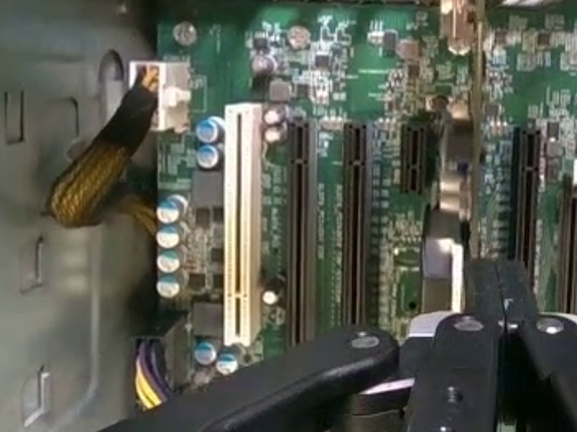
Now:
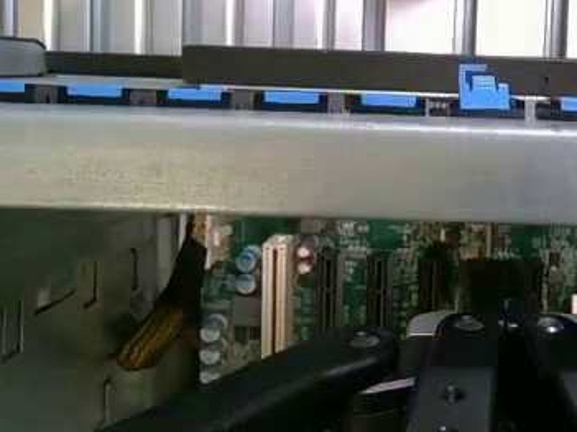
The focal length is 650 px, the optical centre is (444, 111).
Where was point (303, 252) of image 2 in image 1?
[271, 117]
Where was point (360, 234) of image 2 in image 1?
[336, 102]
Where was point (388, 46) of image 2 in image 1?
out of view
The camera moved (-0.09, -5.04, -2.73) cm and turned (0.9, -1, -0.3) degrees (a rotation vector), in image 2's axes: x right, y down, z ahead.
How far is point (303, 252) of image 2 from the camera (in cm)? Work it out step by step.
Same point in image 1: (271, 117)
Lens distortion: small
Without the rotation = (271, 117) rotated by (-0.9, 1, 0.3) degrees = (283, 126)
Disparity in y = 126 - 252 = -126 px
Pixels from centre = 126 - 111 = 15 px
Depth = (focal length * move down - pixels from centre * move ahead) / disparity = (650 * (-5.04) - 15 * (-2.73)) / (-126) = (-3276 - (-40.95)) / (-126) = -3235.05 / (-126) = 25.7 cm
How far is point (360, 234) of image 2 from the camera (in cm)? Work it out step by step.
Same point in image 1: (336, 102)
Lens distortion: small
Without the rotation = (336, 102) rotated by (-0.9, 1, 0.3) degrees = (348, 112)
Disparity in y = 112 - 234 = -122 px
Pixels from centre = 112 - 111 = 1 px
Depth = (focal length * move down - pixels from centre * move ahead) / disparity = (650 * (-5.04) - 1 * (-2.73)) / (-122) = (-3276 - (-2.73)) / (-122) = -3273.27 / (-122) = 26.8 cm
